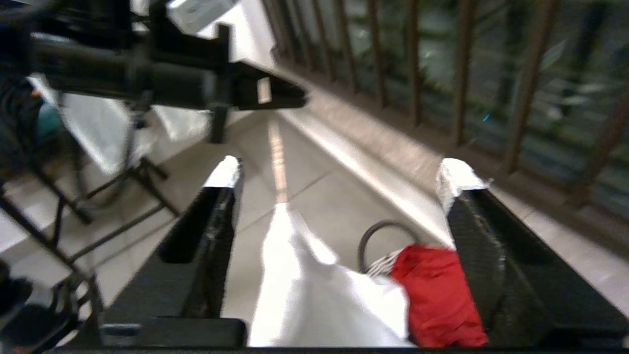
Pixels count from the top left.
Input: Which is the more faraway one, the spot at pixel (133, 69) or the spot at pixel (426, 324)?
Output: the spot at pixel (426, 324)
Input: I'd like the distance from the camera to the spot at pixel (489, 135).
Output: 68.8 cm
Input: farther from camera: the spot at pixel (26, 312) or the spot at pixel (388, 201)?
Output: the spot at pixel (388, 201)
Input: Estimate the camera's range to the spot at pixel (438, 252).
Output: 53.0 cm
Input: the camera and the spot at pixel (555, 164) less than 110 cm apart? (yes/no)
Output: yes
